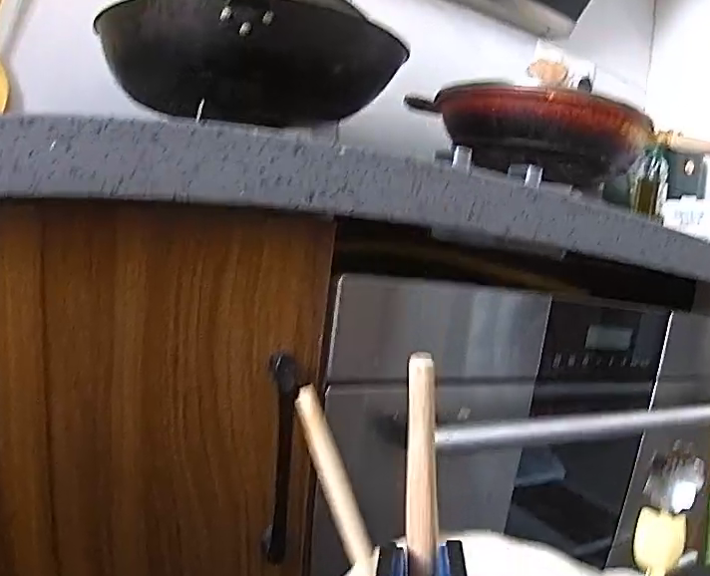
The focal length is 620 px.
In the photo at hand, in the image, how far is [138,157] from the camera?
0.313m

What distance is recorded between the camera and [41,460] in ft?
1.090

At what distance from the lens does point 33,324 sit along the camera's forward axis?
0.322m

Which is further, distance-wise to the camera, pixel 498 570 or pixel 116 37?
pixel 116 37

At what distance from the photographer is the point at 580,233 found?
47.4 cm

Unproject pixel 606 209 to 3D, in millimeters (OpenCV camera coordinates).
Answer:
(207, -72, 484)

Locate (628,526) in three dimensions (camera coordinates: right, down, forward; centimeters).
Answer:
(33.0, 27.9, 64.4)

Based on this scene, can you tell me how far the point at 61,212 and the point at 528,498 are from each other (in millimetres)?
468

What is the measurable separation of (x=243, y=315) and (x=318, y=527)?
17.2 centimetres

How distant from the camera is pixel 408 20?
103.5 cm

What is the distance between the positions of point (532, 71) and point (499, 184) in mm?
559

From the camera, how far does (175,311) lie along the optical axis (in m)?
0.363

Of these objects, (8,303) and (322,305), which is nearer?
(8,303)

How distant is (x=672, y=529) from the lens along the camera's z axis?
21.6cm

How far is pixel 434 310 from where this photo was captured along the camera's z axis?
1.487 ft

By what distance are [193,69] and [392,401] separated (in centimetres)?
37.2

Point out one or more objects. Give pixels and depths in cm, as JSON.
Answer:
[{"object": "wooden stick", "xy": [421, 459], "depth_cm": 14.0}, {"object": "black wok", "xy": [249, 61], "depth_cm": 55.7}, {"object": "red pan", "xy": [538, 121], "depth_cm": 75.9}, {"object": "grey counter", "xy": [25, 160], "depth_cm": 28.4}]

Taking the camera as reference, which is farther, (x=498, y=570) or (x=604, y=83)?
(x=604, y=83)
